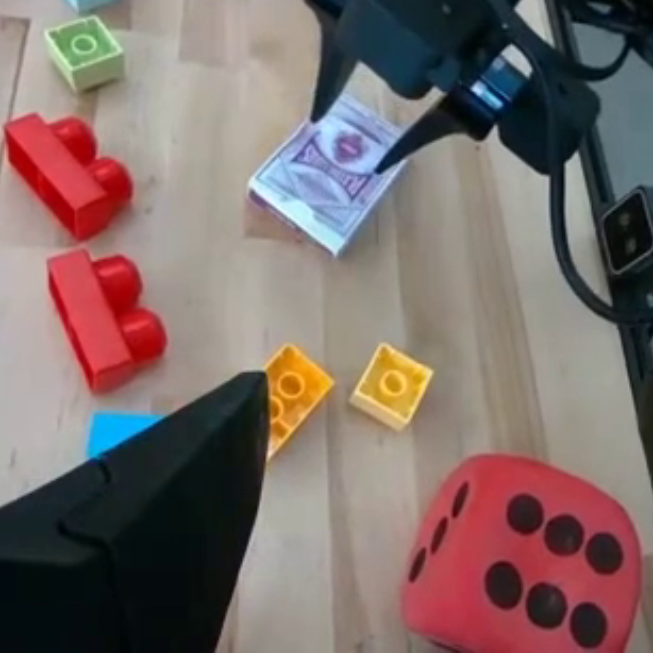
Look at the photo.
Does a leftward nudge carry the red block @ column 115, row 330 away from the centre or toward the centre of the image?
away from the centre

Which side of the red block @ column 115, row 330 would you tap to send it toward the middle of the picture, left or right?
left

